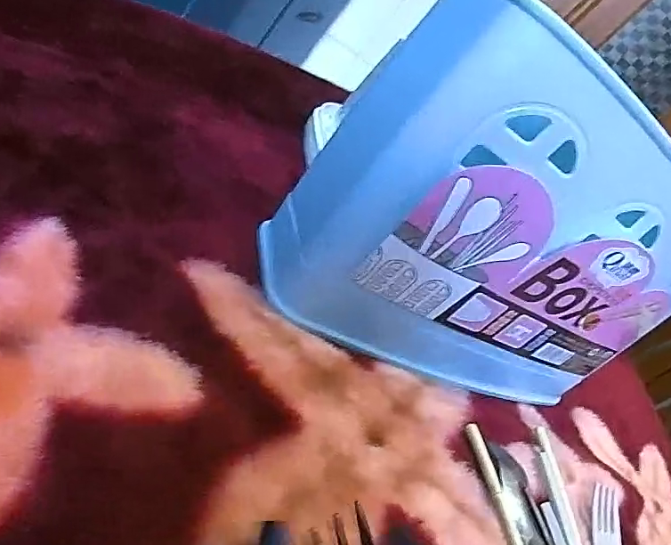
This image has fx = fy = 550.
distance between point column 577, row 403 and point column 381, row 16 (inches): 56.0
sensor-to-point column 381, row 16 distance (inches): 57.6
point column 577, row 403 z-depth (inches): 12.1
